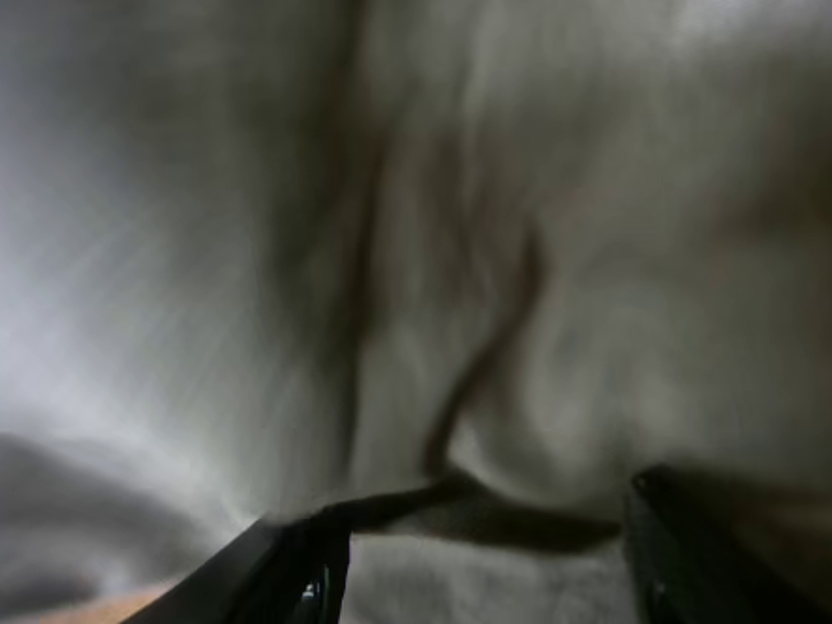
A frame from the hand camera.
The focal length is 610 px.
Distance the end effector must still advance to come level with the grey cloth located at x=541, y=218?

around 2.0 centimetres

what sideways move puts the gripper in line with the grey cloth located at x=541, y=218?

right: 0.9 centimetres

